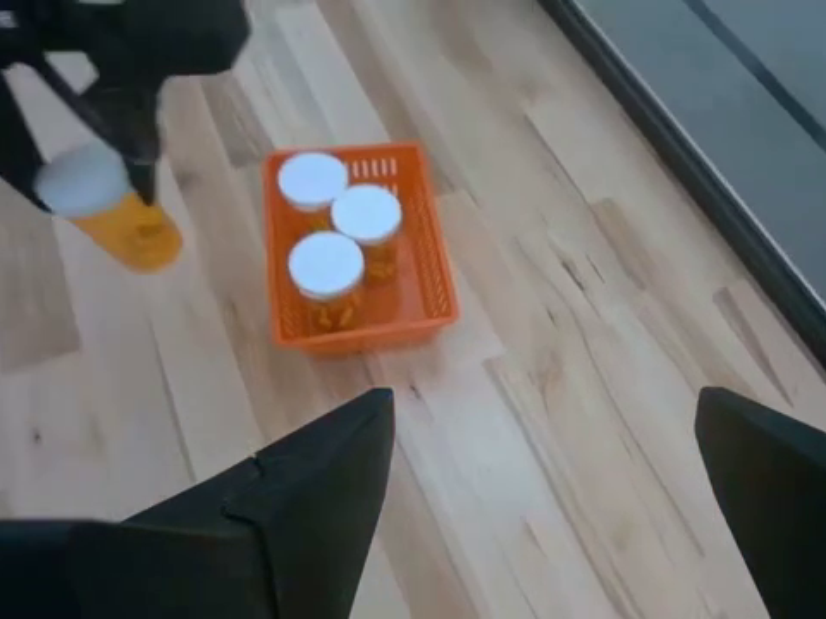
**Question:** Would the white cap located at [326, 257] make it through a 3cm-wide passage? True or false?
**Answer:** False.

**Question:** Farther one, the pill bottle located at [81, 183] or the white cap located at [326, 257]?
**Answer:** white cap

